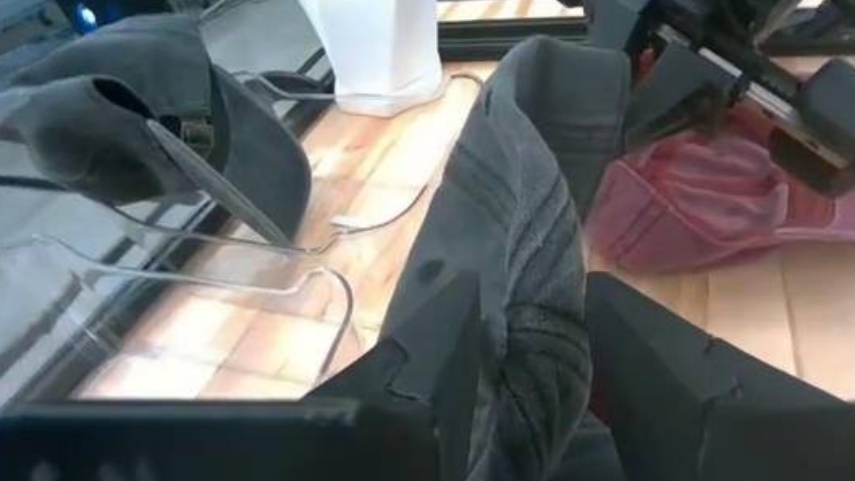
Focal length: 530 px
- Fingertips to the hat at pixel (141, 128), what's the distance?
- 29.1 cm.
